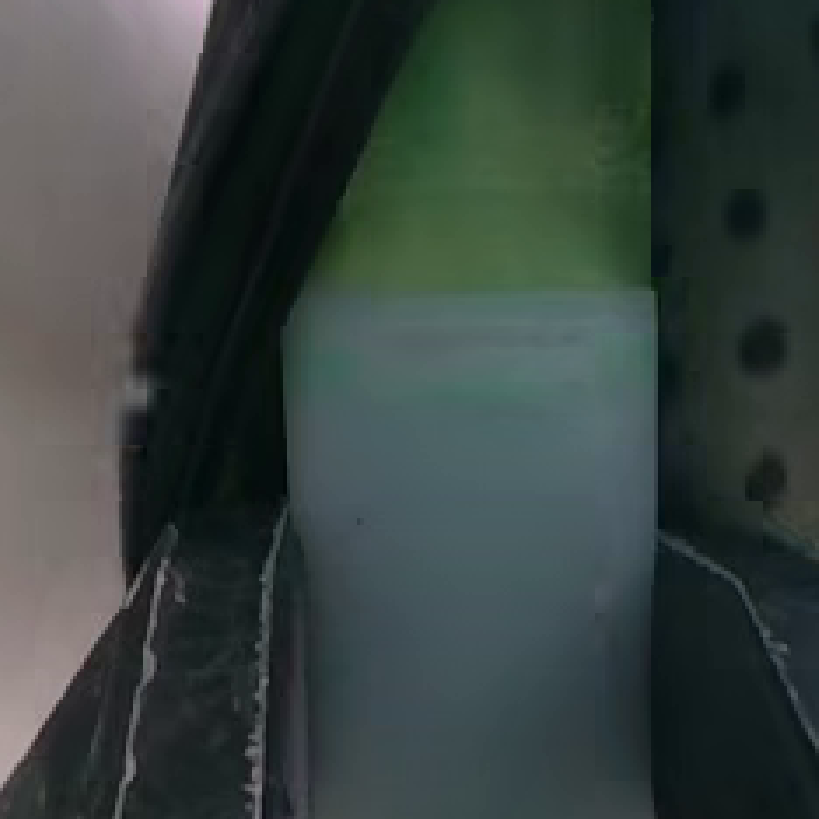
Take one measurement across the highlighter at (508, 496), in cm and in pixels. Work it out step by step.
Actual span ≈ 2.3 cm
Edges: (292, 497), (653, 496)
Apparent span = sqrt((653 - 292)^2 + (497 - 496)^2) = 361 px
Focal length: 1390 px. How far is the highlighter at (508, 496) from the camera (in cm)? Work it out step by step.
Depth = focal length * actual span / apparent span = 1390 * 2.3 / 361 = 8.9 cm
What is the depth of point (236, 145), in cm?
8.4
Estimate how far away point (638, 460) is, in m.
0.087
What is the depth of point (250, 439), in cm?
9.1
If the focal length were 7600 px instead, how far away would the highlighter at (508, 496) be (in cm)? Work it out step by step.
Depth = focal length * actual span / apparent span = 7600 * 2.3 / 361 = 48.4 cm
